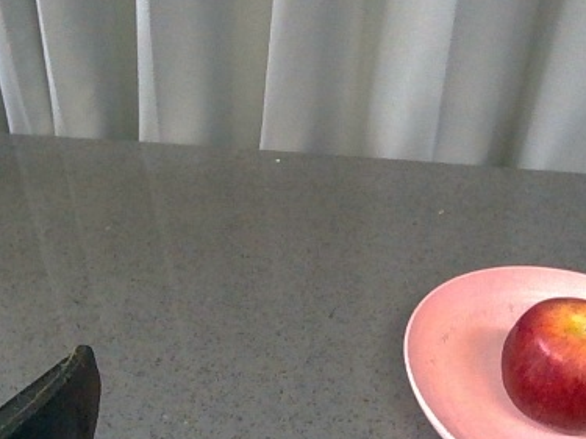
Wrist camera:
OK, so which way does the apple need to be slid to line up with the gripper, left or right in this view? Left
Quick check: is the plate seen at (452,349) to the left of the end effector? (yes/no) No
